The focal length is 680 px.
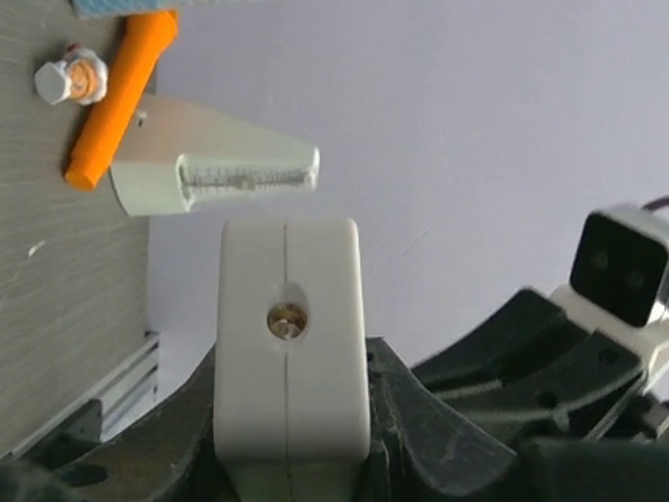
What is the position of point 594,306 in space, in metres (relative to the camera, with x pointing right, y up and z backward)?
(0.114, -0.024, -0.296)

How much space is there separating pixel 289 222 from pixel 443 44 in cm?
75.8

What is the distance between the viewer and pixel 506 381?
0.869 feet

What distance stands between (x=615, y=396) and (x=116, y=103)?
482 mm

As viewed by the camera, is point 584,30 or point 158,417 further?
point 584,30

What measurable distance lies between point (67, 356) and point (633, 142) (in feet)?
2.20

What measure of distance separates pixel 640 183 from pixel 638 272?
592 mm

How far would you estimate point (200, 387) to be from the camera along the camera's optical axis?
0.10 metres

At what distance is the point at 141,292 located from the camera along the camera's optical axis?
791 millimetres

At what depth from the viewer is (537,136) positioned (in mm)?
811

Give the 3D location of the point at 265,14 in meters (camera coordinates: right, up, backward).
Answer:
(-0.082, 0.282, -0.804)

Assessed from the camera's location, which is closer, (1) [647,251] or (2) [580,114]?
(1) [647,251]

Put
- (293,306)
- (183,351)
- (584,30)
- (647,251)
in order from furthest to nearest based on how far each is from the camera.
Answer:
(183,351)
(584,30)
(647,251)
(293,306)

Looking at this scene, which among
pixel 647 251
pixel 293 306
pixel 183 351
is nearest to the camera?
pixel 293 306

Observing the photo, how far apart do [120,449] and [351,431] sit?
0.03 metres

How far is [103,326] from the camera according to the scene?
67.6 cm

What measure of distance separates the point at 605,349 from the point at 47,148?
43.4cm

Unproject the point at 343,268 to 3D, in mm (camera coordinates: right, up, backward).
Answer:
(1, -2, -92)

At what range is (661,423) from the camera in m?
0.26

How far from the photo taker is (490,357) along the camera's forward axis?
0.26m

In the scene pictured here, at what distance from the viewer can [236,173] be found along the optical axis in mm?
684

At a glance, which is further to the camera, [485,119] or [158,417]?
[485,119]

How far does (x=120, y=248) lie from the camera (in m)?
0.70
